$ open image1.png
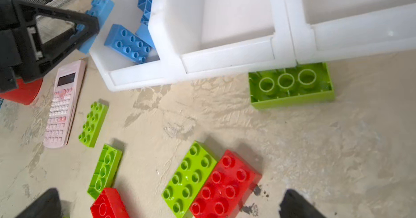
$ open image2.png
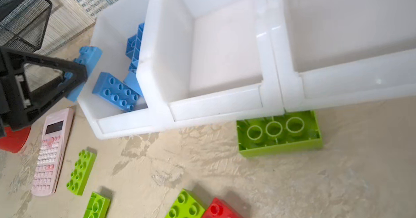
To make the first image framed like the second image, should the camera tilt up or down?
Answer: up
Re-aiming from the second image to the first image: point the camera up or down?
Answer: down
